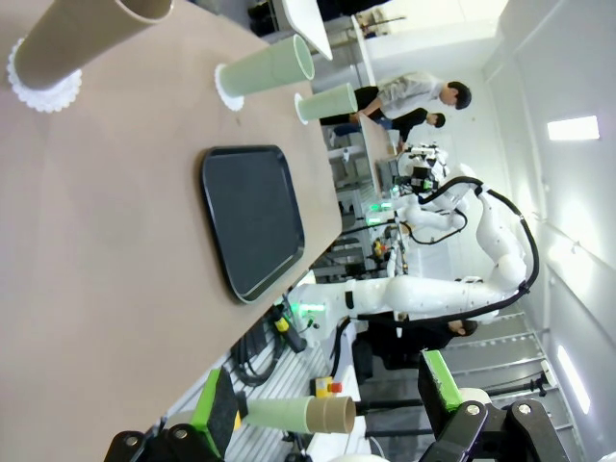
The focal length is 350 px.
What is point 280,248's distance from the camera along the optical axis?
0.73 metres

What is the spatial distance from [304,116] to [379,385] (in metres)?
3.67

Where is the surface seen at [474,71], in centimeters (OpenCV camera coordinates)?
(232.9, -229.2, 411.4)

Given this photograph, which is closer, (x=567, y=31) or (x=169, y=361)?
(x=169, y=361)

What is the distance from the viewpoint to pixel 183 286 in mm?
441

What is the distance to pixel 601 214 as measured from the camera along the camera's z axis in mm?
2175

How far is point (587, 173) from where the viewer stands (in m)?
2.31

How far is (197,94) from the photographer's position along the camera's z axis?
20.68 inches

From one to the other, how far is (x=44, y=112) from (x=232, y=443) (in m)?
0.72

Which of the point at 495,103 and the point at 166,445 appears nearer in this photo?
the point at 166,445

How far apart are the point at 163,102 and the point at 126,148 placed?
0.358ft

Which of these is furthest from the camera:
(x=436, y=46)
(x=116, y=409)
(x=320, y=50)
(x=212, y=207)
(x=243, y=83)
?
(x=436, y=46)

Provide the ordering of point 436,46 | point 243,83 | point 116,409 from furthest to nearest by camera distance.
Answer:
point 436,46 > point 243,83 > point 116,409

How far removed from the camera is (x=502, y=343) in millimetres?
3773

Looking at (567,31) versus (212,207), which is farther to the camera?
(567,31)

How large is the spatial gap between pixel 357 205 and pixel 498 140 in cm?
312.5

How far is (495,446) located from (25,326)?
0.33 m

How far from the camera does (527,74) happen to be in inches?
118.42

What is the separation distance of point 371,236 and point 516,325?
302.4cm

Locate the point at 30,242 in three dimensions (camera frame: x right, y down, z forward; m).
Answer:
(-0.247, 0.005, 0.245)

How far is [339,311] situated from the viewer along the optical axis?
107.6 cm

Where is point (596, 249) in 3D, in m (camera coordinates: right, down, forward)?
(2.520, 0.113, 2.300)

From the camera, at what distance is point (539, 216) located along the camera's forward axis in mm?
3479
